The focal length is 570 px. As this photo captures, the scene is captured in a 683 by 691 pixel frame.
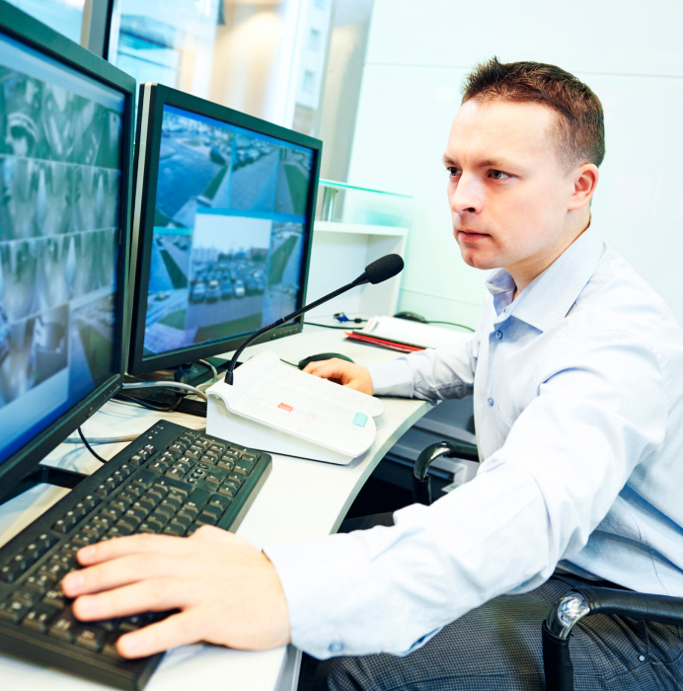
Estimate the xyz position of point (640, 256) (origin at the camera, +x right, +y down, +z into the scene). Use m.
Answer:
(1.04, -0.31, 2.00)

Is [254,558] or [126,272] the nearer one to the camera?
[254,558]

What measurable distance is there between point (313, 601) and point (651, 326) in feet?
1.90

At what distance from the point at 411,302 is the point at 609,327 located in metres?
1.65

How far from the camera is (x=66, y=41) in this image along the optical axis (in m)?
0.54

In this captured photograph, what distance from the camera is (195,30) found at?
240 centimetres

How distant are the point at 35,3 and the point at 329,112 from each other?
1.35 m

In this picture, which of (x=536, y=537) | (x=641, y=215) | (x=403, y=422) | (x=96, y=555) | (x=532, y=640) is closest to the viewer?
(x=96, y=555)

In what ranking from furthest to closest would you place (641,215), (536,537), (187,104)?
(641,215) > (187,104) > (536,537)

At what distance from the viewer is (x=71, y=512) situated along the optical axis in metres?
0.51

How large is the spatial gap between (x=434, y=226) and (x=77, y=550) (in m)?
2.03

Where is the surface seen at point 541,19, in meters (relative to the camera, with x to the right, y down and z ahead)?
(0.70, -1.14, 2.01)

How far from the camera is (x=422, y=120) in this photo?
2.28 m

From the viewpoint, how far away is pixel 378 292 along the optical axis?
2.23 meters

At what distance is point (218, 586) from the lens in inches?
17.9

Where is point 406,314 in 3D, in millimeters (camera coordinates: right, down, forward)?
(230, -111, 2045)

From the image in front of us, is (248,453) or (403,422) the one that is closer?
(248,453)

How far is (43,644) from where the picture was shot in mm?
388

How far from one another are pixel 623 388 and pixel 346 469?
37 centimetres

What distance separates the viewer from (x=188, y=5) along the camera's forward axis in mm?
2289

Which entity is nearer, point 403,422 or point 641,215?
point 403,422

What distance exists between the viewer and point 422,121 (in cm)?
228

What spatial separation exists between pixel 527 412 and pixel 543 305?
30 centimetres
